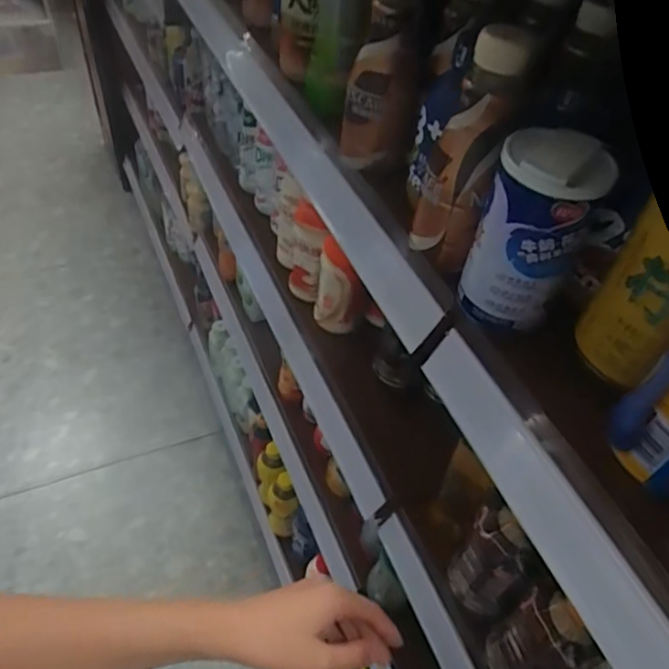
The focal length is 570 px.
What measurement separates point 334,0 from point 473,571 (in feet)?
1.689

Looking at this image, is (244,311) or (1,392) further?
(1,392)

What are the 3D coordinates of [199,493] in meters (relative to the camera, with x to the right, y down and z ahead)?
(-0.360, 0.426, 1.525)

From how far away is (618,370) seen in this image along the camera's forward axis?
347 millimetres

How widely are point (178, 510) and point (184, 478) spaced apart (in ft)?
0.304

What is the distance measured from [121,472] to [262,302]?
73.4cm

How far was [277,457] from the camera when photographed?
114.6 centimetres

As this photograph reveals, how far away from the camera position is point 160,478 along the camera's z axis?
1.567m

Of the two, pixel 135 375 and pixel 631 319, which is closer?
pixel 631 319

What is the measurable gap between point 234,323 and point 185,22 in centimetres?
63.3

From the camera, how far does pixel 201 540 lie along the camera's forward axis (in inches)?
56.50

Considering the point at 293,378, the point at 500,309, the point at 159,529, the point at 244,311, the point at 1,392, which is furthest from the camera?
the point at 1,392

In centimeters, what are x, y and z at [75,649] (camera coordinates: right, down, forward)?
(-16.4, 20.0, 36.2)

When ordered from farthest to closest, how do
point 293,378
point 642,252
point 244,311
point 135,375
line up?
point 135,375 > point 244,311 > point 293,378 > point 642,252

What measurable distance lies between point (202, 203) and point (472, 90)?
117.1 cm

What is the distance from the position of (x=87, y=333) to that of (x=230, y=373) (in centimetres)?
90.5

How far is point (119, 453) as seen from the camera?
1.652 meters

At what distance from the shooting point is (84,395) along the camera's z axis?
181.2cm

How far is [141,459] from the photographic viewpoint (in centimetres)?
161.3

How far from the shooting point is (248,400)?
1.309 metres

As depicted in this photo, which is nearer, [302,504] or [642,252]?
[642,252]

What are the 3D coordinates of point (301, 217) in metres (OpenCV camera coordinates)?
(-0.044, -0.153, 0.748)

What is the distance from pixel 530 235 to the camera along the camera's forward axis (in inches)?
13.11
